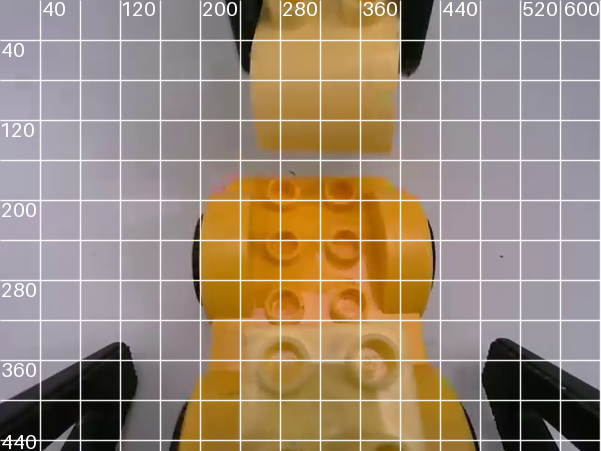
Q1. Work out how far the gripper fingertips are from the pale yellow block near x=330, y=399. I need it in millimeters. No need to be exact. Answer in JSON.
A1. {"answer_mm": 31}

